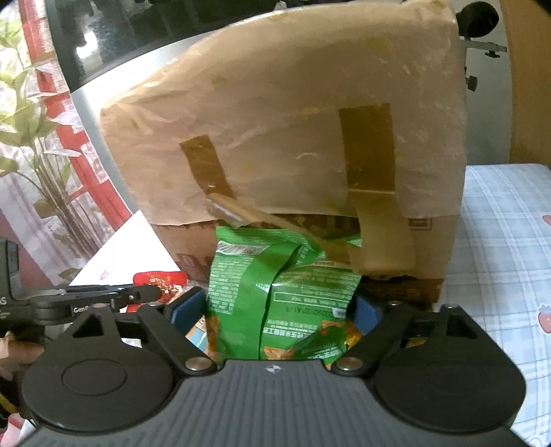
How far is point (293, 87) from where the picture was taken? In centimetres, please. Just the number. 12.1
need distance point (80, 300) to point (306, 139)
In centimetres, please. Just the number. 20.3
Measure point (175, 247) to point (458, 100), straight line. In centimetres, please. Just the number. 28.2
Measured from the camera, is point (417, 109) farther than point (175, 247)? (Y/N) N.
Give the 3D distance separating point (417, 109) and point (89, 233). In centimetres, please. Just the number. 82.5
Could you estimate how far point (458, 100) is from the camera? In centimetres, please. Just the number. 9.3
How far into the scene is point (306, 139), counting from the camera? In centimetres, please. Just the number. 13.9
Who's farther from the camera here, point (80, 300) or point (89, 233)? point (89, 233)
